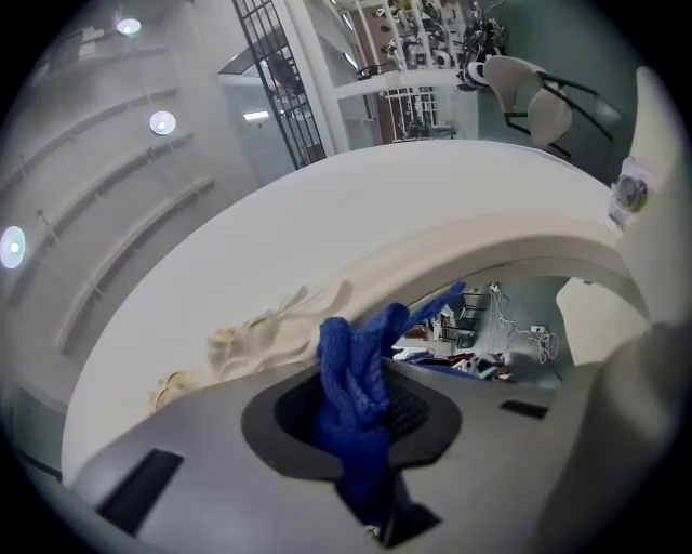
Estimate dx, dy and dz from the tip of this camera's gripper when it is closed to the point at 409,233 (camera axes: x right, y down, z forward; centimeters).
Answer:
(4.6, -9.0, 2.1)

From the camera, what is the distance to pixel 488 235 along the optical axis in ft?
0.354

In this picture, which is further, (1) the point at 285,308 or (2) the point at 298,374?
(1) the point at 285,308

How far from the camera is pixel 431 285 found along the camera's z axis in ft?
0.366

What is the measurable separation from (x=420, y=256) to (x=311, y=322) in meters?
0.086

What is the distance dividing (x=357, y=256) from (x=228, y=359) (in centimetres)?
10.9

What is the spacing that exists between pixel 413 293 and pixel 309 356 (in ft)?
0.257

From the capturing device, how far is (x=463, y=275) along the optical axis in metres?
0.118

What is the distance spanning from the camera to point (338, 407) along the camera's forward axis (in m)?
0.074

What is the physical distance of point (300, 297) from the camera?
10.7 centimetres

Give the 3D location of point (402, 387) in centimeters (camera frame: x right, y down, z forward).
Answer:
(2.8, 5.4, 6.8)

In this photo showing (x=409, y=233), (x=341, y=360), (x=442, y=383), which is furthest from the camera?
(x=409, y=233)

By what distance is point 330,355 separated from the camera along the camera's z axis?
0.084m

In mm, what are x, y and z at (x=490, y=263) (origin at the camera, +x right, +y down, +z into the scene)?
(129, -12, 117)

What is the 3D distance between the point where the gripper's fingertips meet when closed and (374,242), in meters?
0.085

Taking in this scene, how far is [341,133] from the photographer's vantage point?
2301 mm

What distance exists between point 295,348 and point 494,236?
0.170 metres

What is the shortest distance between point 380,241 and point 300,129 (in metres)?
3.840

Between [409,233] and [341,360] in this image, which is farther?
[409,233]

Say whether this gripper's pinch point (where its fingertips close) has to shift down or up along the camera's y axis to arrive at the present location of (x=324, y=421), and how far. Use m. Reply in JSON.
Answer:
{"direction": "down", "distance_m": 0.027}

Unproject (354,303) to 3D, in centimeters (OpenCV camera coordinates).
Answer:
(0.5, 1.7, 10.0)

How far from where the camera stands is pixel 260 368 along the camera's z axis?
0.252ft

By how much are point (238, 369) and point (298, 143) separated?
3969 mm

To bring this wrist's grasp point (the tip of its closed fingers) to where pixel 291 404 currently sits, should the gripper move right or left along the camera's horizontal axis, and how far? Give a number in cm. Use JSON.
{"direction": "left", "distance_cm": 3.3}

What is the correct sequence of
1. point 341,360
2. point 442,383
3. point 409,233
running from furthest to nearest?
point 409,233 → point 341,360 → point 442,383

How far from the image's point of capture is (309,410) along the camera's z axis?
7.5cm
